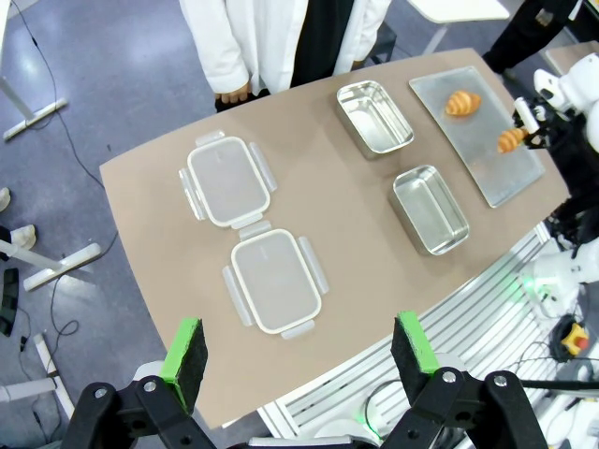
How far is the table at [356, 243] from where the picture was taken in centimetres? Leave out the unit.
69.2

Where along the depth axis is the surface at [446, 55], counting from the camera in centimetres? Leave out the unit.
91.5

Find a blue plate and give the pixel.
Blue plate not found

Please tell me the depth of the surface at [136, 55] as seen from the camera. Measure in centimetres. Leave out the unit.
175.5

